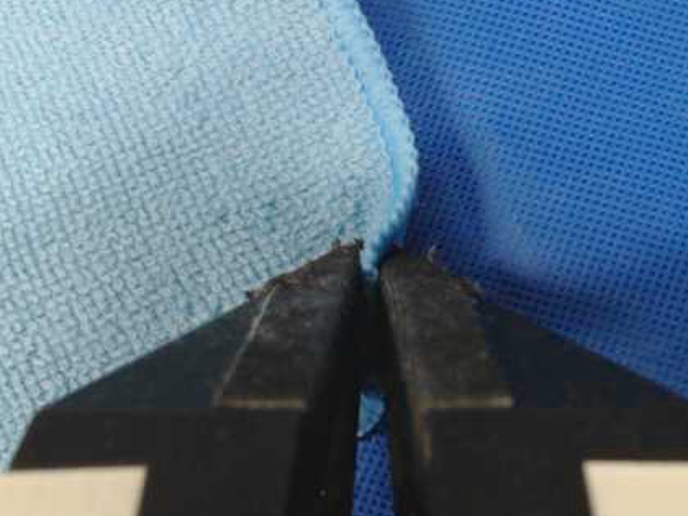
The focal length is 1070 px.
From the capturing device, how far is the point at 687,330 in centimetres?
14.6

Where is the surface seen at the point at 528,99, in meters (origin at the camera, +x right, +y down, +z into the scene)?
(0.026, -0.023, 0.151)

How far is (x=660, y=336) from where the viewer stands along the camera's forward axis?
0.146m

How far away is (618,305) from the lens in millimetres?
146

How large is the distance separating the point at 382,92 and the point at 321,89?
1.1 cm

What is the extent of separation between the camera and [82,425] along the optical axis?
0.273 feet

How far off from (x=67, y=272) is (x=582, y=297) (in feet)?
0.259

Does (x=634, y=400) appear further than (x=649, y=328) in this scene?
No

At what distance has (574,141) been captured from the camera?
15.0 centimetres

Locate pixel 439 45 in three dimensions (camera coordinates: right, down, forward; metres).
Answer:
(0.014, -0.031, 0.153)

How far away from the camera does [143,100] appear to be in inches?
6.69

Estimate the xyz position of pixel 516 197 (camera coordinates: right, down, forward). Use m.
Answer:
(0.024, -0.009, 0.149)

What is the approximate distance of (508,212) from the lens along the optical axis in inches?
5.86

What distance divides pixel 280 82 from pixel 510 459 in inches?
4.01

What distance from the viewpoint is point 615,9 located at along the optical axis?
15.2cm

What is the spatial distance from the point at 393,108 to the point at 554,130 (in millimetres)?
26

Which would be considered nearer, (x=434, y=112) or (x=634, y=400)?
(x=634, y=400)

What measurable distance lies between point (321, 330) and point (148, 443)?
34 millimetres

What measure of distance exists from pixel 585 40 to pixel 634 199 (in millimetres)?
24

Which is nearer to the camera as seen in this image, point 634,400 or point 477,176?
point 634,400

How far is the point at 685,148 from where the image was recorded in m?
0.149
